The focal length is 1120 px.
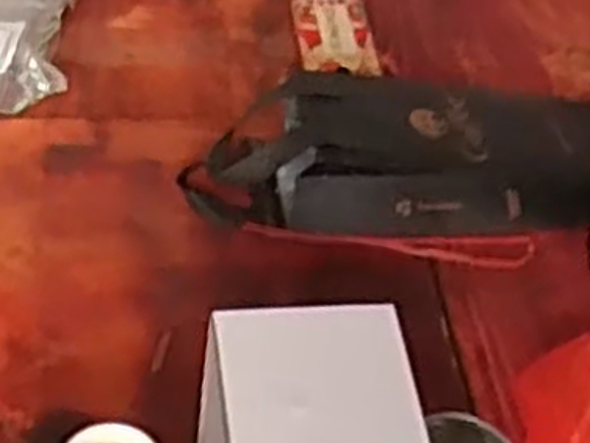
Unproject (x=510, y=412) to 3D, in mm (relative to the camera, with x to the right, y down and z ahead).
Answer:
(155, 138, 844)

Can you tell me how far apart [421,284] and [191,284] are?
0.186m

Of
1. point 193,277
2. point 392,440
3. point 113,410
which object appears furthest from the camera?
point 193,277

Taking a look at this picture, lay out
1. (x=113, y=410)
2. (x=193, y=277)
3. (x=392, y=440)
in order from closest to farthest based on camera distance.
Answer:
(x=392, y=440) < (x=113, y=410) < (x=193, y=277)

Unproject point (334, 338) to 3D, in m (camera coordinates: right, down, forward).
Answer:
(0.021, 0.065, 0.632)

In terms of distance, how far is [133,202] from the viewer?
0.946 m

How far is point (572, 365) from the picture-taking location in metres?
0.810

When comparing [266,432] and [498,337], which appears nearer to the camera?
[266,432]

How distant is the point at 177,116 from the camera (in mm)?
1029

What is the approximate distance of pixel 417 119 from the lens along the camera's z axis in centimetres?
93.2

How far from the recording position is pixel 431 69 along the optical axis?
1.115 meters

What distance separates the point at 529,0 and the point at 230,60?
0.322 m

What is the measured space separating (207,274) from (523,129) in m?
0.289

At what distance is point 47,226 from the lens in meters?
0.919

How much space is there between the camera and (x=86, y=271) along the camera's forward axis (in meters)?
0.897

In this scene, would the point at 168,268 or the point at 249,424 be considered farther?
the point at 168,268

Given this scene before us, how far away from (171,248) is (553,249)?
1.042 ft

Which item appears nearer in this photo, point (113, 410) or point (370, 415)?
point (370, 415)

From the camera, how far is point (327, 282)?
919 millimetres

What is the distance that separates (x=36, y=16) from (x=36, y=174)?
0.530 ft

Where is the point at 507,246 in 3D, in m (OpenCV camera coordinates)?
(0.175, 0.020, 0.957)

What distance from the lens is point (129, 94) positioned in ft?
3.412

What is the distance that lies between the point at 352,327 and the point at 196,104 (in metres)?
0.459
